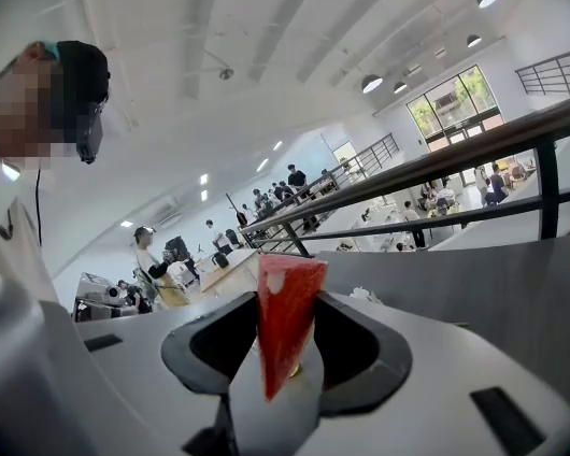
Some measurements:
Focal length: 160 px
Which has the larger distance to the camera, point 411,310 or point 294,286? point 411,310
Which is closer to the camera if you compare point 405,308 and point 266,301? point 266,301
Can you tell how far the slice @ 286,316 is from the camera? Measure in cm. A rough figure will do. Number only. 8
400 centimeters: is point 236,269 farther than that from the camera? nope
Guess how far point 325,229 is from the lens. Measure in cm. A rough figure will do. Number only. 323
